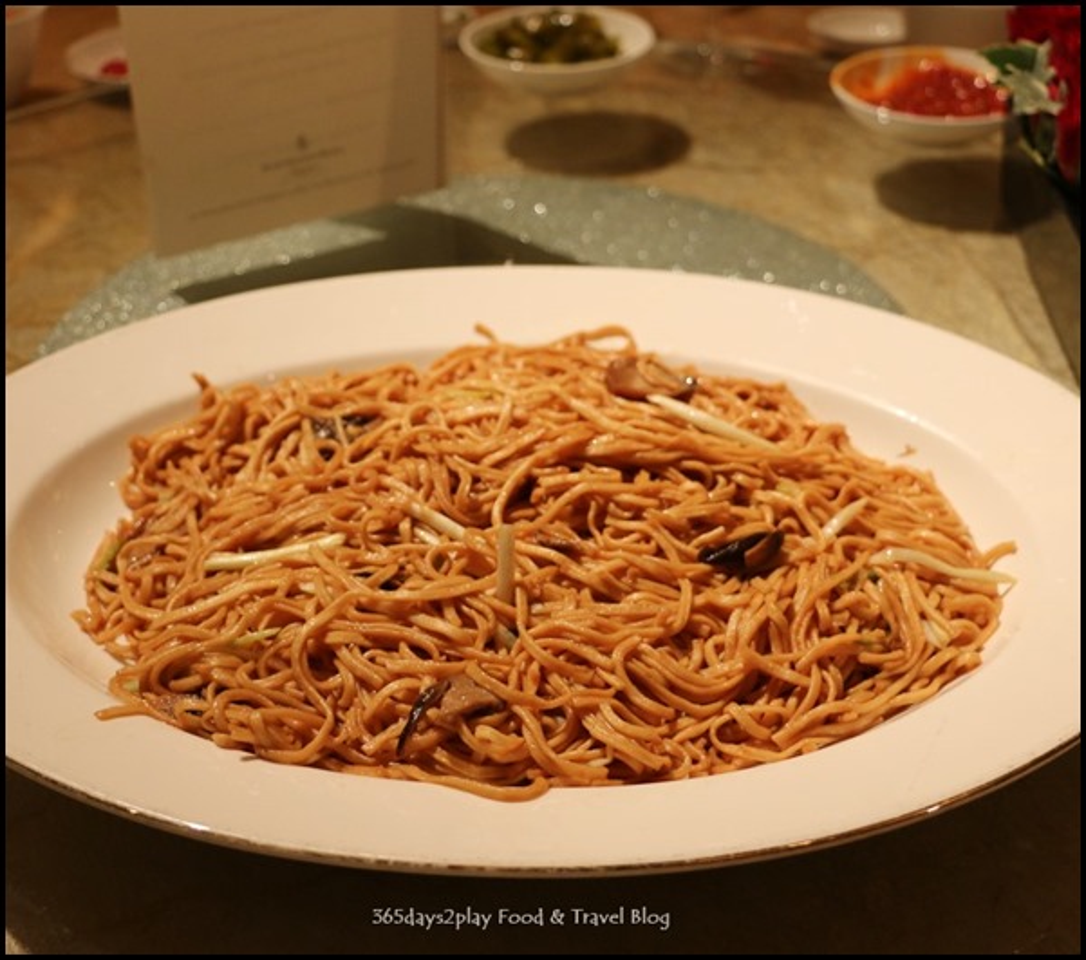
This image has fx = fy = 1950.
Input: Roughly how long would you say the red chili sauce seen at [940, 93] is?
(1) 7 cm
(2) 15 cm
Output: 1
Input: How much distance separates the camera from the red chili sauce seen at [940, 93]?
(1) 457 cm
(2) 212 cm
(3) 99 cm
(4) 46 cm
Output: 3
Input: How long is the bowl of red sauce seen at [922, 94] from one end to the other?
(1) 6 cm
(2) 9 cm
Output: 2
